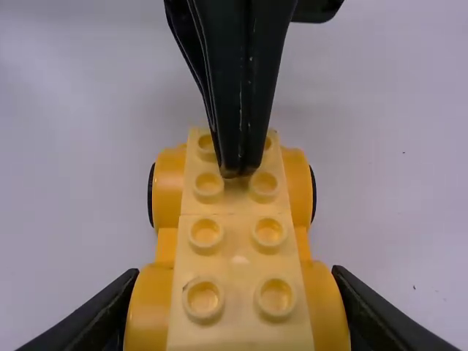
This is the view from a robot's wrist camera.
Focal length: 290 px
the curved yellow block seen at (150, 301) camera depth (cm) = 7.1
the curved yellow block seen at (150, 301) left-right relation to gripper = left
